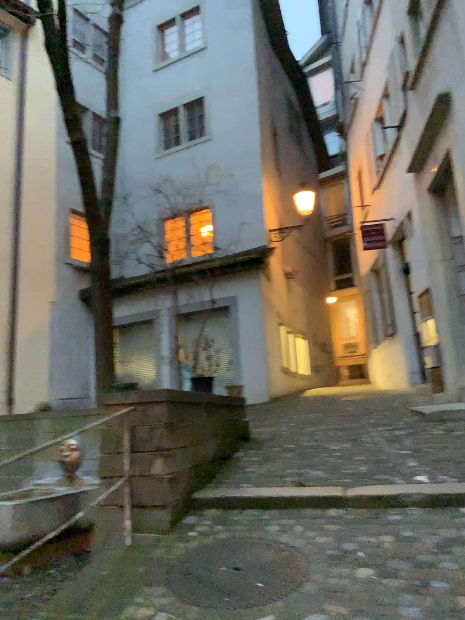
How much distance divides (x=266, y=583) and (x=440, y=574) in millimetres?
817

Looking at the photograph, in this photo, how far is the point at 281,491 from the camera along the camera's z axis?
11.4ft

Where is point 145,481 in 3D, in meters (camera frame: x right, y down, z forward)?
(-0.57, 1.19, 3.42)

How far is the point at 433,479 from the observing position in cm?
343

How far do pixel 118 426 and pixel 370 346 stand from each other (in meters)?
1.78

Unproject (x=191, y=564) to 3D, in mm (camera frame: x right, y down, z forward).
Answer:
(-210, 1363, 2686)

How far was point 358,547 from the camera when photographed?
2713 millimetres

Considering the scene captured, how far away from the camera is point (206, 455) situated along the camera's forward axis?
3854mm

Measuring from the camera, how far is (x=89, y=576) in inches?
105

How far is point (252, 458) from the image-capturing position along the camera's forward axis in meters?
4.44

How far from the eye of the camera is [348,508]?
3.22m

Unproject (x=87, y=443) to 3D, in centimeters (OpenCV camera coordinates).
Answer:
(-95, 92, 340)

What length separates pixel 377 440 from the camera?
4637 millimetres

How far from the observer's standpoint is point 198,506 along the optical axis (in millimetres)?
3475
